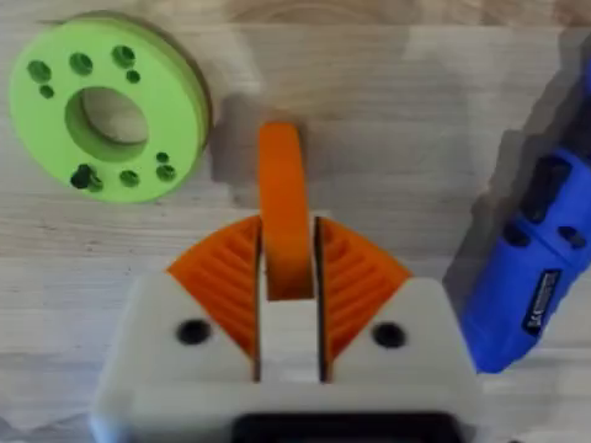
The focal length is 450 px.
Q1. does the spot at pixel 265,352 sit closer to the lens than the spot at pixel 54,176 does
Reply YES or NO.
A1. NO

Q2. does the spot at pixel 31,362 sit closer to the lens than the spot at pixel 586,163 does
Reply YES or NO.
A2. NO

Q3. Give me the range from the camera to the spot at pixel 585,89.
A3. roughly 212 millimetres

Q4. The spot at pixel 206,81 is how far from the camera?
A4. roughly 216 millimetres

